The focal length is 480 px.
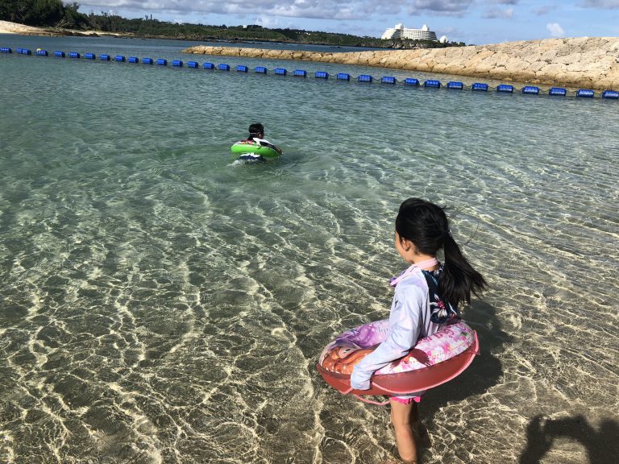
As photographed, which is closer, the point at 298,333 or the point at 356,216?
the point at 298,333

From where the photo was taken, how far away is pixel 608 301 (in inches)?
268

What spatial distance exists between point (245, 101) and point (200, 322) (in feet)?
75.4

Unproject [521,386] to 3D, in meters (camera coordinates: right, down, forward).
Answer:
(2.27, 1.65, 5.08)

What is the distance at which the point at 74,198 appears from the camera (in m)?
10.1

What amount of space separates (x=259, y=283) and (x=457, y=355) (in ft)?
13.5

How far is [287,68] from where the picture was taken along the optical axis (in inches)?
2327

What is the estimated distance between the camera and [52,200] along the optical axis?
9.95 metres

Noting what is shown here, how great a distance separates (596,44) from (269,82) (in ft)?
122

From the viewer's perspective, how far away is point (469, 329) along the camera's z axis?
3.58 metres

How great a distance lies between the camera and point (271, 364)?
5.32m

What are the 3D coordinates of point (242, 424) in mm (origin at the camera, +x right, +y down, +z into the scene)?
(-633, 1808, 4477)

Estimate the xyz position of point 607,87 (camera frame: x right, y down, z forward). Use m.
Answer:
(28.84, -14.01, 46.09)

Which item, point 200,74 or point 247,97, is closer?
point 247,97

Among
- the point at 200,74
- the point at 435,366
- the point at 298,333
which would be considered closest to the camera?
the point at 435,366

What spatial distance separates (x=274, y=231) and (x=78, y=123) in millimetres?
12893

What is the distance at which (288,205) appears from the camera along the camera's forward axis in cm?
1037

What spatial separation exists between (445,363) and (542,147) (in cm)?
1678

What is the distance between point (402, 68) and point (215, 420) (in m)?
63.3

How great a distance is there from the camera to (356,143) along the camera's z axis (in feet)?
56.1

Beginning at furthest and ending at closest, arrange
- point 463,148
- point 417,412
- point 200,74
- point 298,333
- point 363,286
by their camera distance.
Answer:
point 200,74 > point 463,148 > point 363,286 > point 298,333 > point 417,412

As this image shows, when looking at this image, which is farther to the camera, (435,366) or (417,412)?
(417,412)

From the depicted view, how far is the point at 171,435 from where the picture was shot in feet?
14.2
